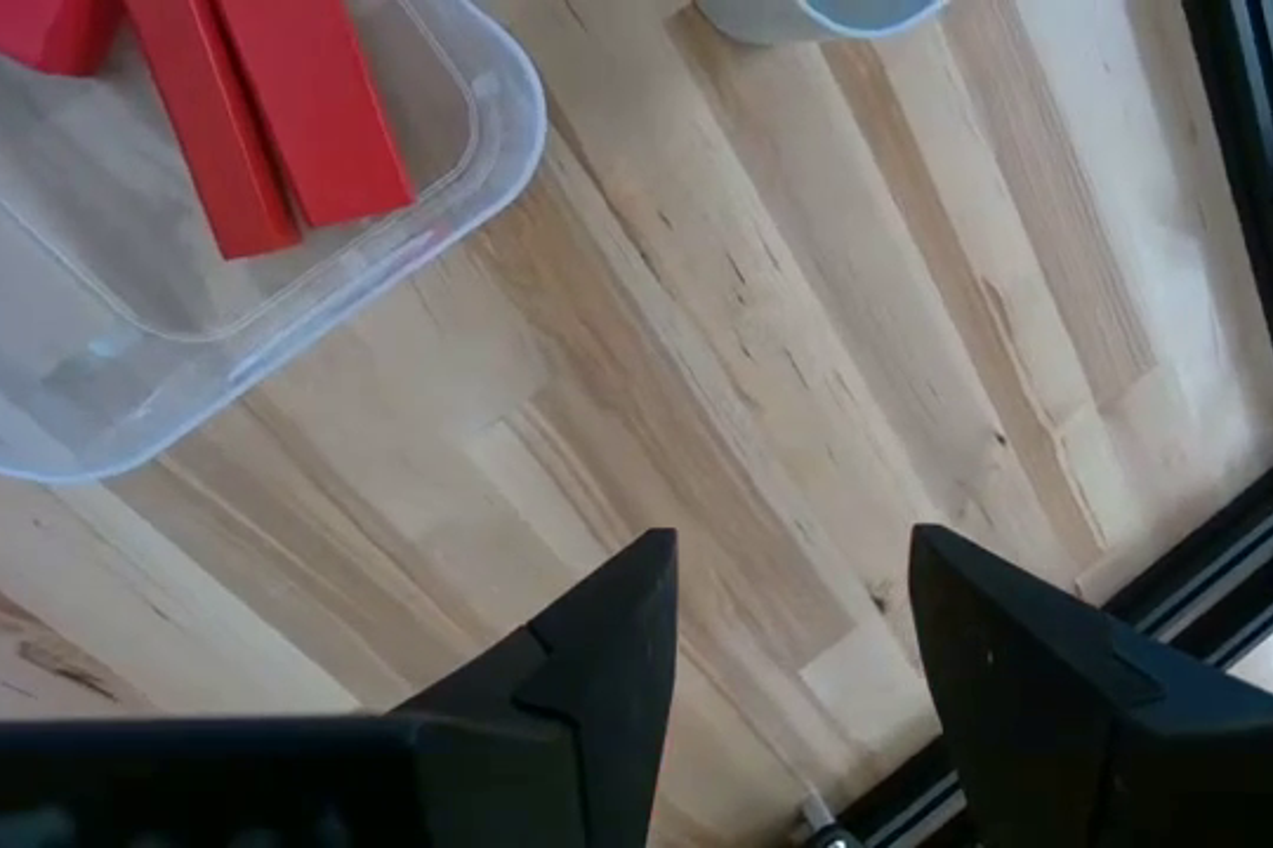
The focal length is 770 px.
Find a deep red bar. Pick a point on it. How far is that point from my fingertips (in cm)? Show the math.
Where the fingertips would meet: pixel (805, 556), depth ≈ 10.9 cm
Deep red bar: pixel (295, 38), depth ≈ 19.5 cm
Forward = object depth - fingertip depth = 19.5 - 10.9 = 8.6 cm
Right of the fingertips ≈ -12.3 cm
Down from the fingertips ≈ -11.9 cm
Total distance = √(forward² + right² + down²) = √(8.6² + (-12.3)² + (-11.9)²) = 19.2 cm
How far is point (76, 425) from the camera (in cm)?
22.1
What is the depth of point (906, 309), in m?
0.298
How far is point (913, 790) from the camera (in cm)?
36.3
